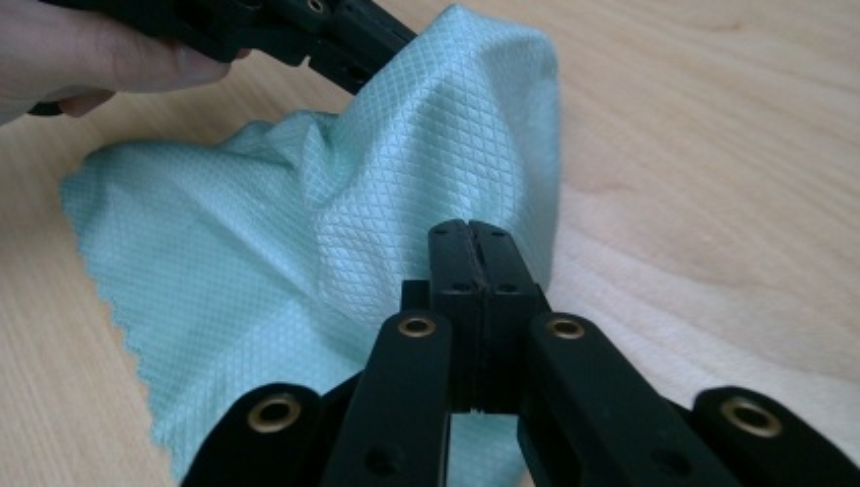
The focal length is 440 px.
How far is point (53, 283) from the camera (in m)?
0.178
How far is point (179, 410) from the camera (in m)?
0.145
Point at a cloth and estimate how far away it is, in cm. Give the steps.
Position in the image: (252, 238)
Edges: (116, 324), (557, 145)
Size in the image = sqrt((557 - 116)^2 + (324 - 145)^2) = 476 px
True size: about 17.8 cm
Distance = focal length * true size / size in the image = 440 * 17.8 / 476 = 16.5 cm
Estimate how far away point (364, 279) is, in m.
0.116
